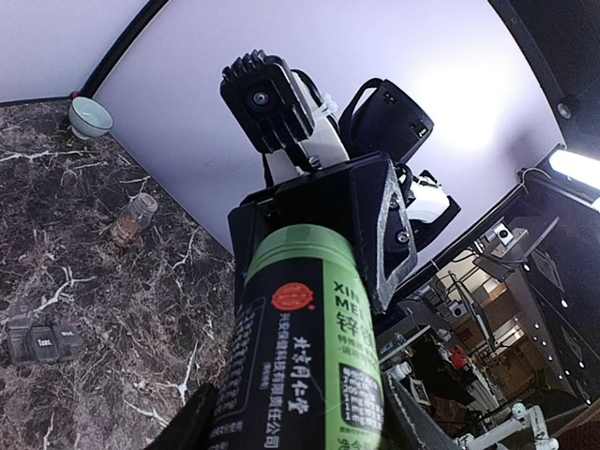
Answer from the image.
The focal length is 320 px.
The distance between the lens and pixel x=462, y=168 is 75.1 centimeters.
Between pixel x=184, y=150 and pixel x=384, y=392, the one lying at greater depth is pixel x=184, y=150.
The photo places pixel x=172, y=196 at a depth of 81.5 centimeters.
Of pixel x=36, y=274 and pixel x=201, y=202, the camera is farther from pixel x=201, y=202.
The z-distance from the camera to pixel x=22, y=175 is 38.8 centimeters.
